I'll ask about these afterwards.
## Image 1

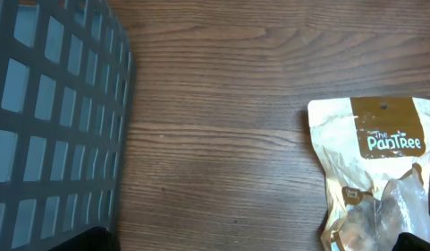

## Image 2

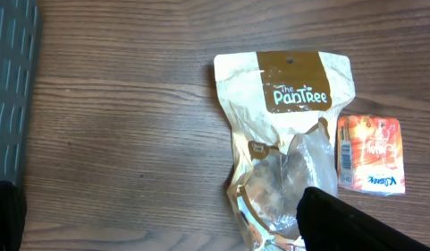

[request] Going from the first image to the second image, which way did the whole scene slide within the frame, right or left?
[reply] left
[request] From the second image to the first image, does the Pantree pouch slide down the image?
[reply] yes
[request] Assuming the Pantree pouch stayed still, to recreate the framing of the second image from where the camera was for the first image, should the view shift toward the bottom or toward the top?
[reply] toward the bottom
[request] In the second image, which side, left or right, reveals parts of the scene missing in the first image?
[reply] right
